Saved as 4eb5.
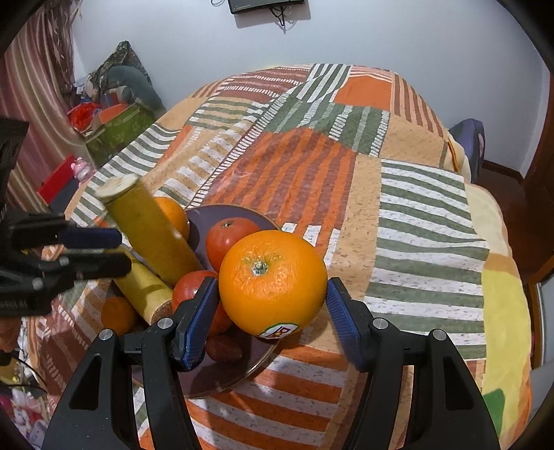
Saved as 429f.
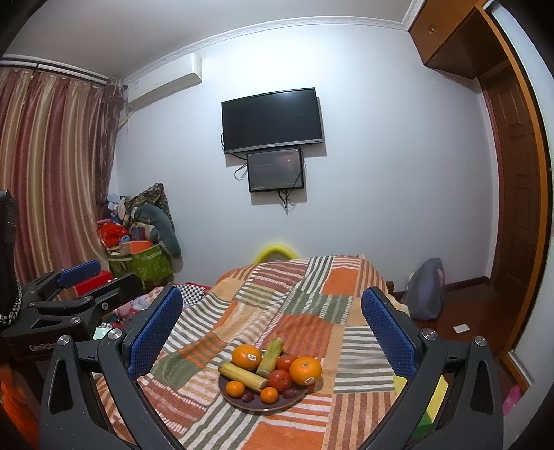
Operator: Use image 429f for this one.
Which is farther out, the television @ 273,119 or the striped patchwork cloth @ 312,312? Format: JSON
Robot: {"estimate": "television"}
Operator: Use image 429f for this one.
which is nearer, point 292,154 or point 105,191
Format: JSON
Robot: {"estimate": "point 292,154"}
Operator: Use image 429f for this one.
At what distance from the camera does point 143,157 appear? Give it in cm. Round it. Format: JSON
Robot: {"estimate_cm": 171}
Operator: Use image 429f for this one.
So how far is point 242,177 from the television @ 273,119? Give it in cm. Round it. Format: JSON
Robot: {"estimate_cm": 48}
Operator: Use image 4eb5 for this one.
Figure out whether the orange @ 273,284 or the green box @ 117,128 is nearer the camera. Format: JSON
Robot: {"estimate": "orange"}
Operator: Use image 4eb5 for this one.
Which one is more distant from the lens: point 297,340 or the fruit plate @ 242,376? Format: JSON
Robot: {"estimate": "point 297,340"}
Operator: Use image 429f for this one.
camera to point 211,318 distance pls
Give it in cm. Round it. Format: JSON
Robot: {"estimate_cm": 62}
